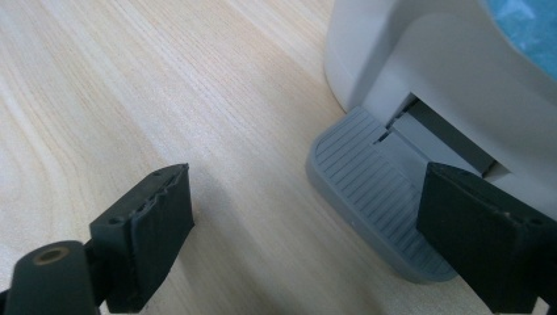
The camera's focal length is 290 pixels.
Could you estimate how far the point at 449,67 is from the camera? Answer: 8.7 cm
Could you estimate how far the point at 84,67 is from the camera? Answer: 13.6 cm
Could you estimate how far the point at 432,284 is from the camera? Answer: 10.9 cm
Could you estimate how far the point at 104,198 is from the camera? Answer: 11.0 cm
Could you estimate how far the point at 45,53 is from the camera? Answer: 13.7 cm
